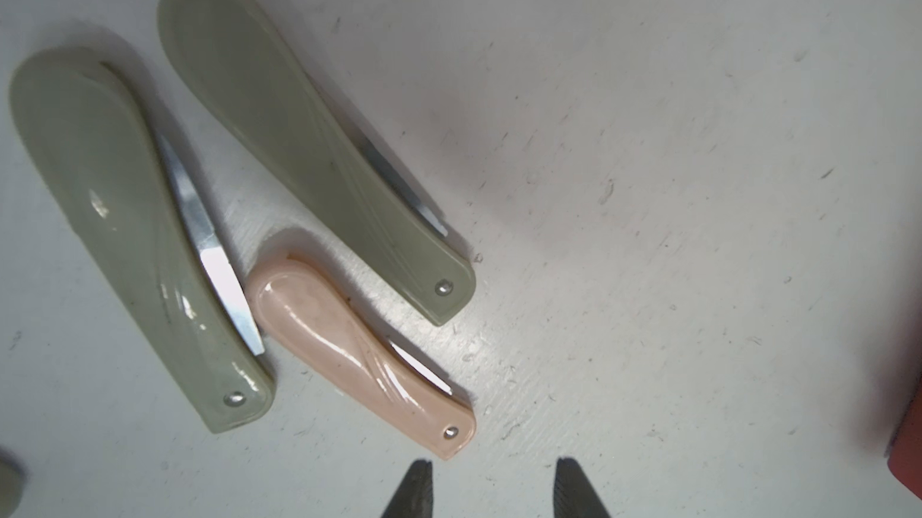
**Question:** Please give the three-axis offset from the jaws to the grey-green fruit knives.
**Answer:** Left: 8.0 cm, then up: 4.2 cm, then forward: 2.4 cm.

**Question:** does the gripper's pointing line pass within 1.6 cm of the peach fruit knife
(Y/N)
**Answer:** N.

**Question:** Tell me how much farther the gripper must advance to line up with the peach fruit knife.
**Answer:** Around 3.7 cm.

